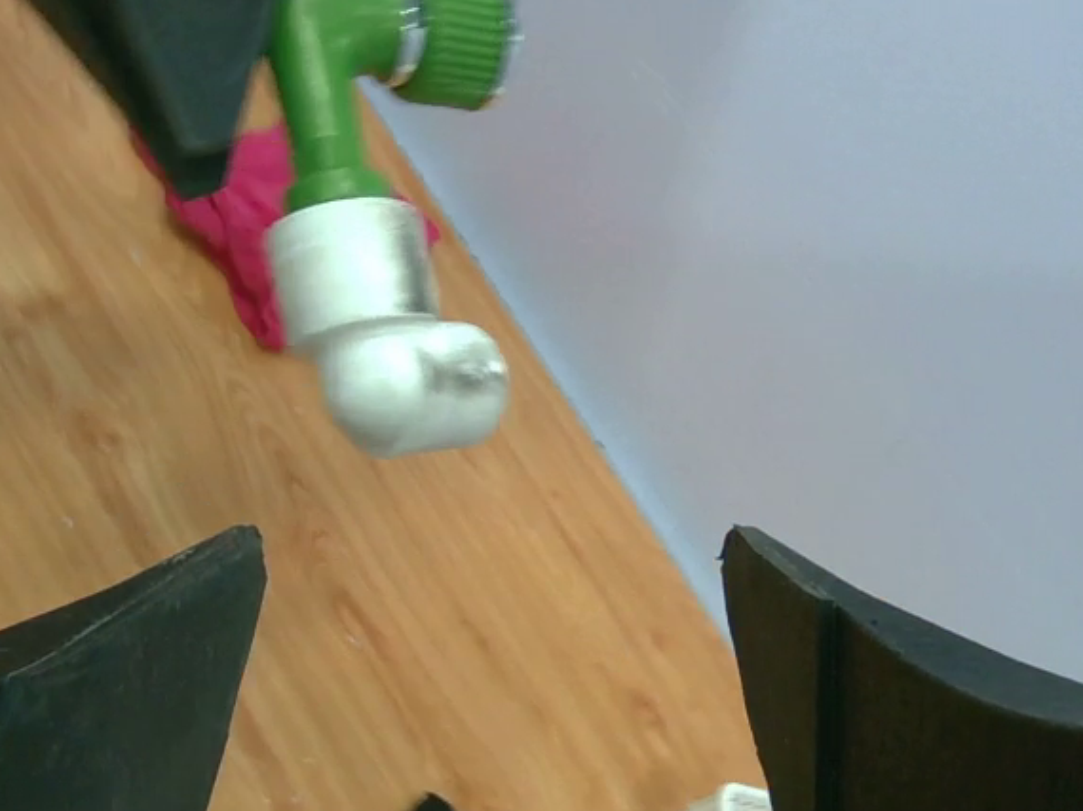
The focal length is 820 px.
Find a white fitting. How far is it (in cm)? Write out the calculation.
Location: (409, 367)
Edges: (312, 207), (453, 446)
Size in pixels = sqrt((453 - 312)^2 + (446 - 207)^2) = 277 px
Physical size: about 6.3 cm
Distance = focal length * physical size / size in pixels = 820 * 6.3 / 277 = 18.6 cm
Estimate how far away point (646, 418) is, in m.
0.775
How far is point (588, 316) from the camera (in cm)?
78.6
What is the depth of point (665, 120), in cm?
70.5
